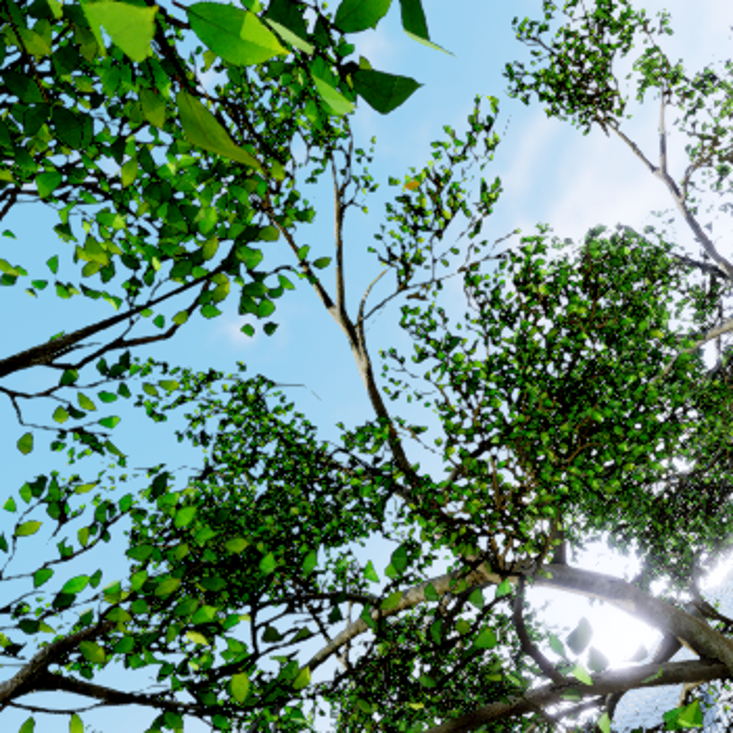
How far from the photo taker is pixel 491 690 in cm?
1669

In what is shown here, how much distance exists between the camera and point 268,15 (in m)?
1.17

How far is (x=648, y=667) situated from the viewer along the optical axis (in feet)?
25.9

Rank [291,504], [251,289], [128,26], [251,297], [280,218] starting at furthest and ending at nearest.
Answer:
[291,504]
[280,218]
[251,297]
[251,289]
[128,26]

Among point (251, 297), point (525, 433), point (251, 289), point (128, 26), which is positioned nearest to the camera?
point (128, 26)

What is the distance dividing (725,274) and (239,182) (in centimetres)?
1690

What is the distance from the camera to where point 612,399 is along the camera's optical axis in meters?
6.97

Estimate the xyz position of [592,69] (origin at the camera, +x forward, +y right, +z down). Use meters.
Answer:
(15.29, 5.22, -6.69)

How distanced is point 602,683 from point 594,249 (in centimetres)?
530

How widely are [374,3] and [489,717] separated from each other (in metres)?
8.27

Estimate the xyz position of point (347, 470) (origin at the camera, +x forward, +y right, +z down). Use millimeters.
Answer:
(11669, -267, 1875)

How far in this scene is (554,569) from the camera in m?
9.33

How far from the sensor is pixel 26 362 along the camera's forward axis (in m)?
3.65

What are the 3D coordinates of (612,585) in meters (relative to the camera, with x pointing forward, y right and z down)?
(8.84, 3.47, 3.09)

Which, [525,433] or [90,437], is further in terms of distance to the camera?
[525,433]

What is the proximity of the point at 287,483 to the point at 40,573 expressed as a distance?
24.7 feet

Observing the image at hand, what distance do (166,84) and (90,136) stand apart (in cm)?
54

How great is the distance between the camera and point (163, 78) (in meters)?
2.49

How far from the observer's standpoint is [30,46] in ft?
7.82

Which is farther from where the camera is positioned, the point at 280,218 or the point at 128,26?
the point at 280,218

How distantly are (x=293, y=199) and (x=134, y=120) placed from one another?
1917mm

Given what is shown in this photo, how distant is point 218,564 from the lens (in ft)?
28.9

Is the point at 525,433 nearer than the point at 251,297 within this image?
No
